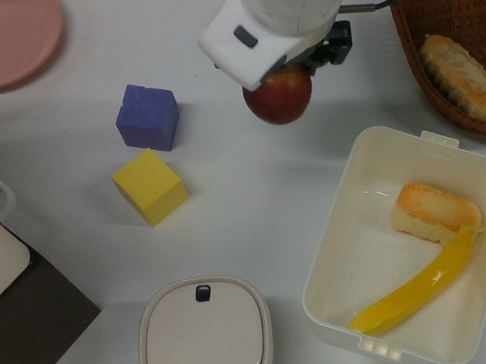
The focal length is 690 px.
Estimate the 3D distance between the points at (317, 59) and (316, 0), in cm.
22.7
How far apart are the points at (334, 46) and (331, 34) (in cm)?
1.6
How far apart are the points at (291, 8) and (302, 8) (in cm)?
0.8
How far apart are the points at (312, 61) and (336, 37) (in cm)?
4.0
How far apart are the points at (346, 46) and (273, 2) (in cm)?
19.3
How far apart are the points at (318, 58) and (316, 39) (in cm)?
14.1
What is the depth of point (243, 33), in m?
0.569
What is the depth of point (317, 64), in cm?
74.4
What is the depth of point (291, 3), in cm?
50.4
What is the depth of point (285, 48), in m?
0.569
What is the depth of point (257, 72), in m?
0.572
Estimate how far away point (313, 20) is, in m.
0.549
